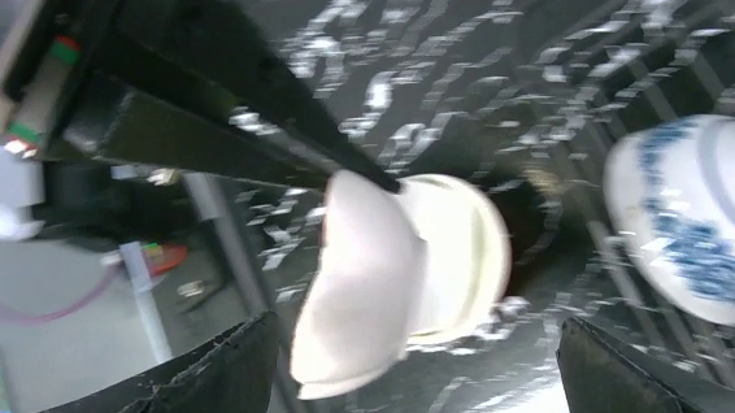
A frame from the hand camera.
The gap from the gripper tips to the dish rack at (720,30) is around 32 cm.
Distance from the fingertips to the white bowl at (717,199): 17 cm.
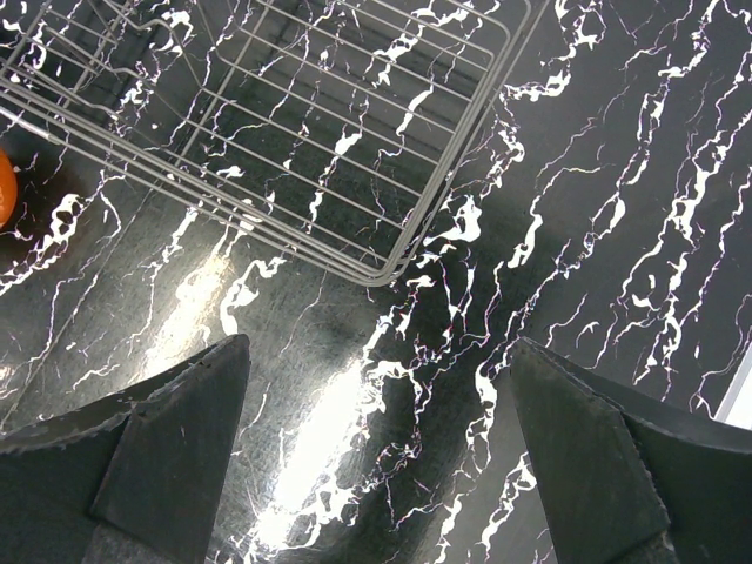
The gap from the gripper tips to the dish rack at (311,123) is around 30 cm.
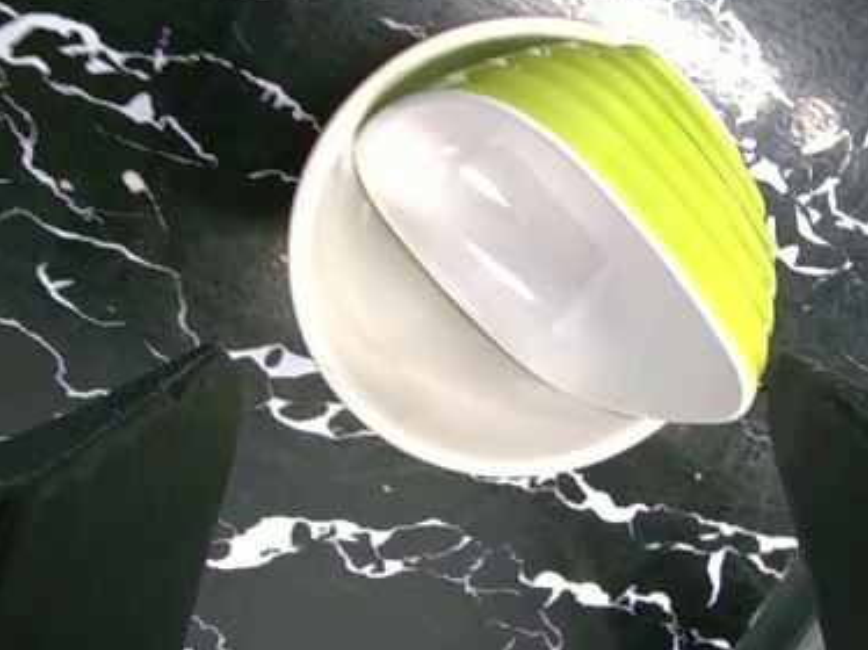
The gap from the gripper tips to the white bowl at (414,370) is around 9 cm.
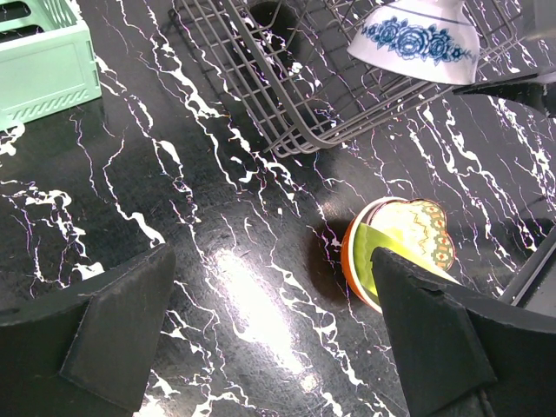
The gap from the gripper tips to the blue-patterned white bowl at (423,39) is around 22 cm.
